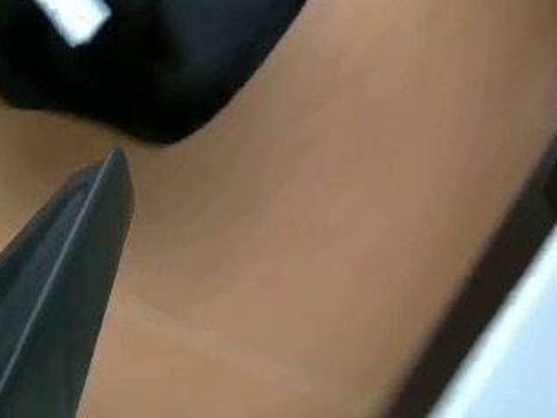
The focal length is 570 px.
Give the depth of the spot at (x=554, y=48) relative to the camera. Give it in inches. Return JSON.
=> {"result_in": 24.2}
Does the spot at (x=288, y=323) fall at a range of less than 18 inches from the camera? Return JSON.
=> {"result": false}
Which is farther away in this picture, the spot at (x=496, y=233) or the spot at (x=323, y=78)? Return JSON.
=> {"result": "spot at (x=496, y=233)"}
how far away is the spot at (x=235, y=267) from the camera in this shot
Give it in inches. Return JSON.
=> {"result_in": 24.6}
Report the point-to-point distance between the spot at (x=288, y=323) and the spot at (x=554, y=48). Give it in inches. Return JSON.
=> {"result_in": 16.8}
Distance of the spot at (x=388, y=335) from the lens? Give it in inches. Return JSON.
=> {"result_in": 27.2}
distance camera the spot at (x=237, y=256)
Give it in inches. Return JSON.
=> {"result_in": 24.5}
